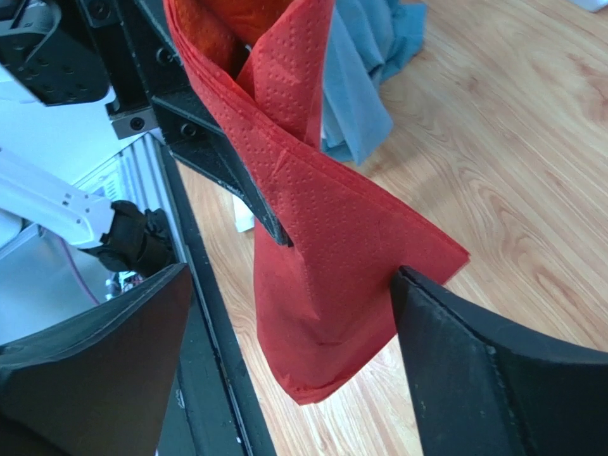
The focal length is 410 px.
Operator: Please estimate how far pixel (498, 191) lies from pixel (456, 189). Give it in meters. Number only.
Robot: 0.047
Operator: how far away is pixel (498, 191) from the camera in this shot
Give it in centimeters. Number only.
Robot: 50.4
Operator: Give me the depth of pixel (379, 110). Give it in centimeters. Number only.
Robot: 44.3
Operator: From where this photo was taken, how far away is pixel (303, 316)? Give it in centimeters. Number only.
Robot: 15.2
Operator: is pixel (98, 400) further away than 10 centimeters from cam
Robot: No
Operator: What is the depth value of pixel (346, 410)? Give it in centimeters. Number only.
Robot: 46.7
